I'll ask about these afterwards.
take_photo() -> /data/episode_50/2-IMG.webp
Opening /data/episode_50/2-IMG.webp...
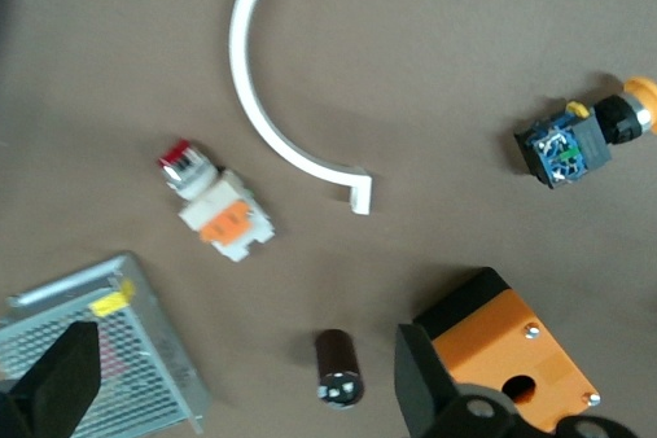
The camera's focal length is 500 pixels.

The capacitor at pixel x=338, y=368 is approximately 1.0 inches in width.
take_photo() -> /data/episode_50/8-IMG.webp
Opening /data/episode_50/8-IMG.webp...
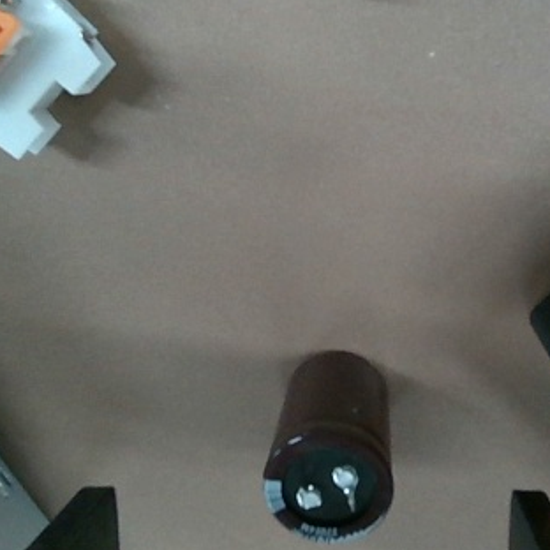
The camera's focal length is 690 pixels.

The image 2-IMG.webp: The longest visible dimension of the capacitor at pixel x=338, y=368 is 2.0 inches.
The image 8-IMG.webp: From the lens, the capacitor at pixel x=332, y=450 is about 5.9 inches away.
